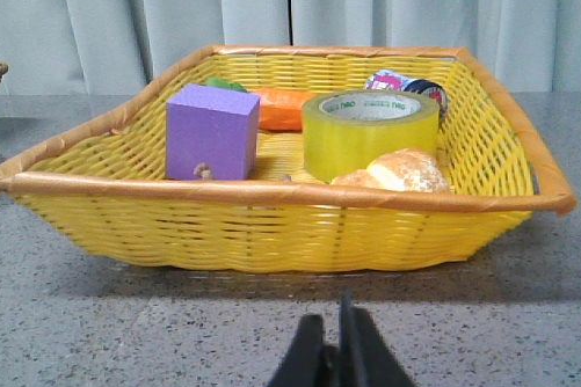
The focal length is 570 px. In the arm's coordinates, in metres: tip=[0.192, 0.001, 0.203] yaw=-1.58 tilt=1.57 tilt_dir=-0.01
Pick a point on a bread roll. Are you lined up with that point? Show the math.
Bread roll: at (399, 173)
Spot straight below the gripper: below the image
Offset right in the image: about 0.035 m
Offset up in the image: about 0.204 m
Image right, in the arm's axes = (cos(yaw), sin(yaw)) = (cos(-1.58), sin(-1.58)) = (-0.009, -1.000)
Image up, in the arm's axes = (-sin(yaw), cos(yaw)) = (1.000, -0.009)
Move = offset right * image right + offset up * image up = 0.035 * (-0.009, -1.000) + 0.204 * (1.000, -0.009) = (0.204, -0.037) m
New position = tip + move = (0.192, 0.001) + (0.204, -0.037) = (0.396, -0.036) m
Distance to move = sqrt(0.204^2 + (-0.037)^2) = 0.207 m
Lined up (within 0.02 m)? 0.207 >= 0.02, so no
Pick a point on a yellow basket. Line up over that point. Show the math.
Yellow basket: at (271, 228)
Spot straight below the gripper: below the image
Offset right in the image: about -0.032 m
Offset up in the image: about 0.159 m
Image right, in the arm's axes = (cos(yaw), sin(yaw)) = (cos(-1.58), sin(-1.58)) = (-0.009, -1.000)
Image up, in the arm's axes = (-sin(yaw), cos(yaw)) = (1.000, -0.009)
Move = offset right * image right + offset up * image up = -0.032 * (-0.009, -1.000) + 0.159 * (1.000, -0.009) = (0.159, 0.031) m
New position = tip + move = (0.192, 0.001) + (0.159, 0.031) = (0.351, 0.032) m
Distance to move = sqrt(0.159^2 + 0.031^2) = 0.162 m
Lined up to begin with (within 0.02 m)? 0.162 >= 0.02, so no
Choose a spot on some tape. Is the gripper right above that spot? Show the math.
Tape: at (371, 130)
Spot straight below the gripper: below the image
Offset right in the image: about 0.026 m
Offset up in the image: about 0.304 m
Image right, in the arm's axes = (cos(yaw), sin(yaw)) = (cos(-1.58), sin(-1.58)) = (-0.009, -1.000)
Image up, in the arm's axes = (-sin(yaw), cos(yaw)) = (1.000, -0.009)
Move = offset right * image right + offset up * image up = 0.026 * (-0.009, -1.000) + 0.304 * (1.000, -0.009) = (0.304, -0.029) m
New position = tip + move = (0.192, 0.001) + (0.304, -0.029) = (0.496, -0.028) m
Distance to move = sqrt(0.304^2 + (-0.029)^2) = 0.305 m
Lined up (within 0.02 m)? 0.305 >= 0.02, so no
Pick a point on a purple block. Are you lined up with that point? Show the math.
Purple block: at (212, 130)
Spot straight below the gripper: below the image
Offset right in the image: about -0.088 m
Offset up in the image: about 0.305 m
Image right, in the arm's axes = (cos(yaw), sin(yaw)) = (cos(-1.58), sin(-1.58)) = (-0.009, -1.000)
Image up, in the arm's axes = (-sin(yaw), cos(yaw)) = (1.000, -0.009)
Move = offset right * image right + offset up * image up = -0.088 * (-0.009, -1.000) + 0.305 * (1.000, -0.009) = (0.306, 0.085) m
New position = tip + move = (0.192, 0.001) + (0.306, 0.085) = (0.498, 0.086) m
Distance to move = sqrt(0.306^2 + 0.085^2) = 0.318 m
Lined up (within 0.02 m)? 0.318 >= 0.02, so no
